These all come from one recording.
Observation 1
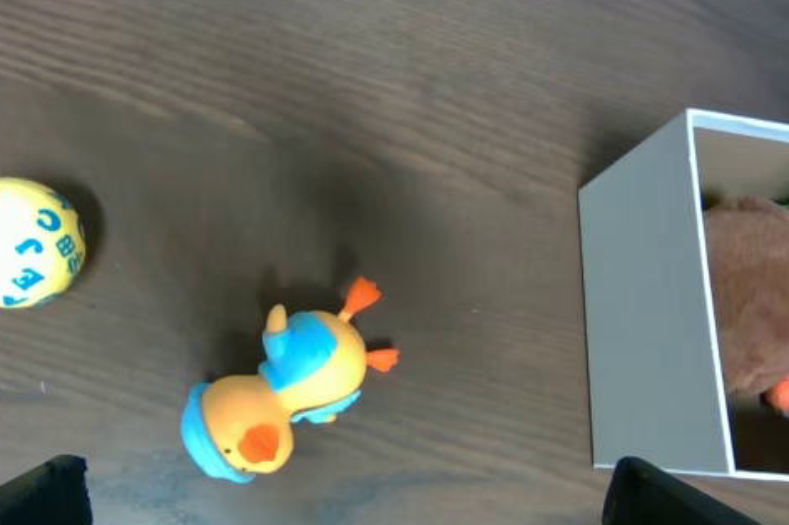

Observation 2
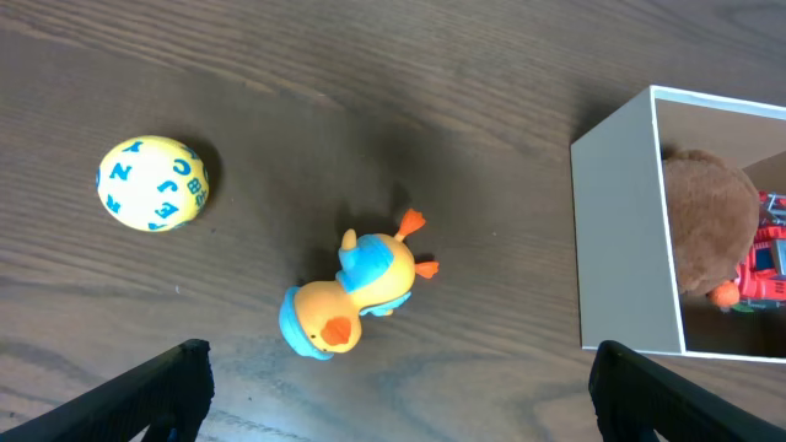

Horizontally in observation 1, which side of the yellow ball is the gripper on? Right
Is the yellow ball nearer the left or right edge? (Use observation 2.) Left
